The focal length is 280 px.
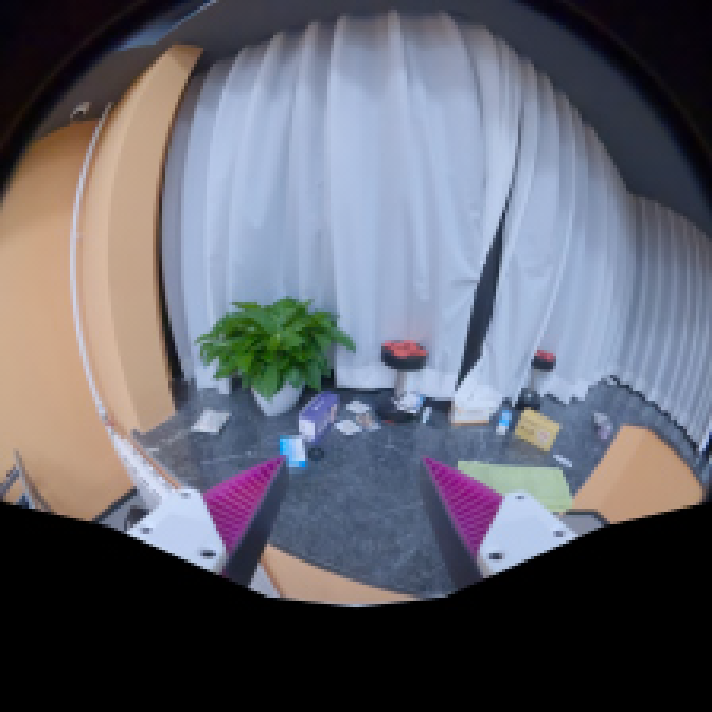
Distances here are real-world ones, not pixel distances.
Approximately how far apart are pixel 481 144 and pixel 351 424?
1058 mm

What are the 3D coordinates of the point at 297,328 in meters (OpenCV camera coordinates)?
(-0.170, -0.075, 0.788)

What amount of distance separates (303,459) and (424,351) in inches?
20.97

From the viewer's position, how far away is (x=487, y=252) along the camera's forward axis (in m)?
0.808

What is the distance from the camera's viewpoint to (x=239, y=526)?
3.17 inches

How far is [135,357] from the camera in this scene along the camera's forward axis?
0.655 meters

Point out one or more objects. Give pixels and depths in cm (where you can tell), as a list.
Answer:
- wooden panel [96,287]
- red-topped stool [405,360]: 88.9 cm
- potted green plant [271,341]: 71.2 cm
- tan seat [637,478]

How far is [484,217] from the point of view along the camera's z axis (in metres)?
0.736

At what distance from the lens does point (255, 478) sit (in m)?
0.118

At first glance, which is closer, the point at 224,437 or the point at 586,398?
the point at 224,437

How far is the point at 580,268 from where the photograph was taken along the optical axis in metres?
0.856

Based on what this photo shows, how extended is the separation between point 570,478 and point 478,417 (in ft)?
1.508

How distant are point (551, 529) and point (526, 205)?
3.182 feet

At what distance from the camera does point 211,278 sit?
80.3 cm

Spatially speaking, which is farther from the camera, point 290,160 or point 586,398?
point 586,398

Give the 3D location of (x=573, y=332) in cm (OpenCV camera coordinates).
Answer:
(105.4, -11.1, 103.5)

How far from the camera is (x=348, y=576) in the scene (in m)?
0.446

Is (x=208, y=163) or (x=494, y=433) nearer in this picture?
(x=208, y=163)
